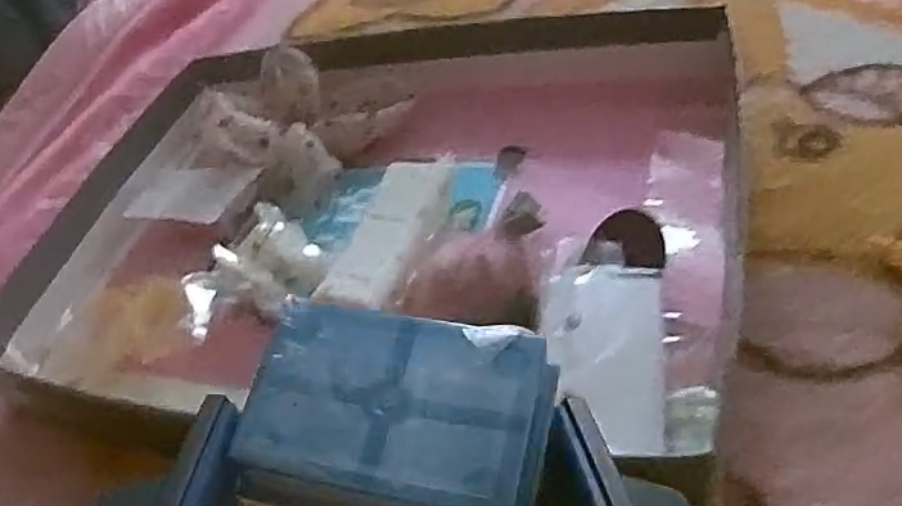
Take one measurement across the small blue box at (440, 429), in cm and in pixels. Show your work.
Actual size ≈ 4.2 cm
Opposite edges: (251, 391), (543, 450)
Size in pixels = √((543 - 251)² + (450 - 391)²) = 298 px
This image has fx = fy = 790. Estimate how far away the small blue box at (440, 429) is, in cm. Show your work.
Depth = focal length · actual size / size in pixels = 790 · 4.2 / 298 = 11.1 cm
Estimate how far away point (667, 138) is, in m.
0.32
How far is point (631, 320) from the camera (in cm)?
23.3
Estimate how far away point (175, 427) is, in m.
0.25
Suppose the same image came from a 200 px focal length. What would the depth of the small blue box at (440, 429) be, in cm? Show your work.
Depth = focal length · actual size / size in pixels = 200 · 4.2 / 298 = 2.8 cm
